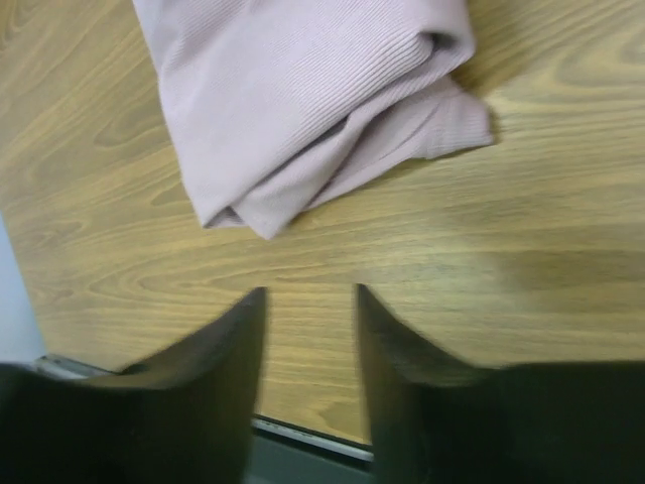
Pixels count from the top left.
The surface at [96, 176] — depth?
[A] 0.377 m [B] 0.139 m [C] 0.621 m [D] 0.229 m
A
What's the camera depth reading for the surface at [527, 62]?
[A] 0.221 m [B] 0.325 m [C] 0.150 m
C
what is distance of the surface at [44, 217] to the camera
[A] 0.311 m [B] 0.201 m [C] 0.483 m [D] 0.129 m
C
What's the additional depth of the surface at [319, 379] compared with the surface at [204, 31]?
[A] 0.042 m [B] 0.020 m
A
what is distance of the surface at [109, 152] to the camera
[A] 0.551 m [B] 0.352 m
B
